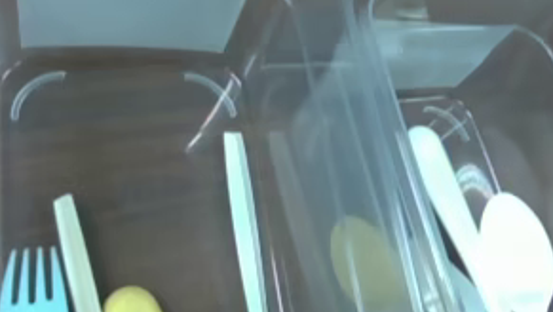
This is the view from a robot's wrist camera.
**Find the depth of the spot at (35, 101). Reply in plain English.**
The spot at (35, 101) sits 27.3 centimetres from the camera.

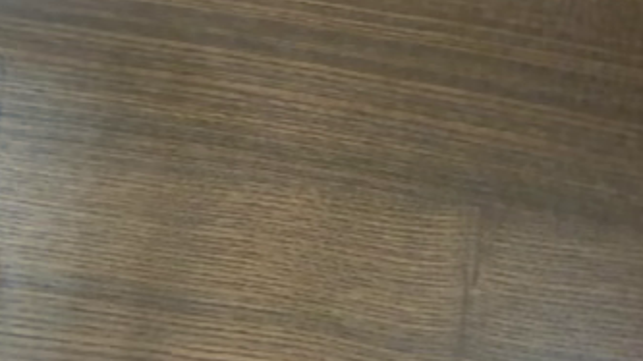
**Find the depth of the spot at (221, 147). Reply in plain English.**
The spot at (221, 147) sits 23.0 centimetres from the camera.

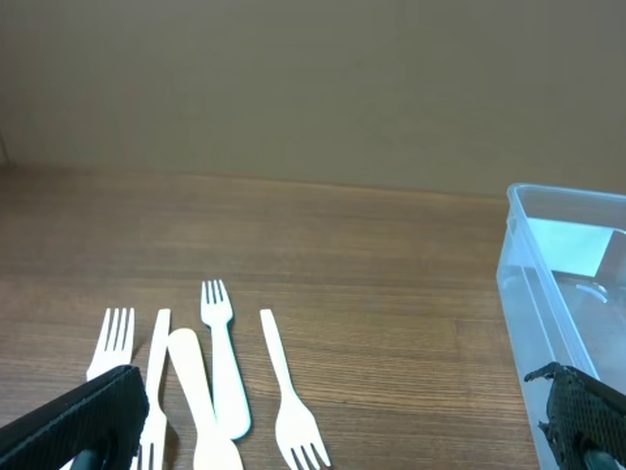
**Find the depth of the spot at (254, 300). Reply in plain English.**
The spot at (254, 300) sits 39.0 centimetres from the camera.

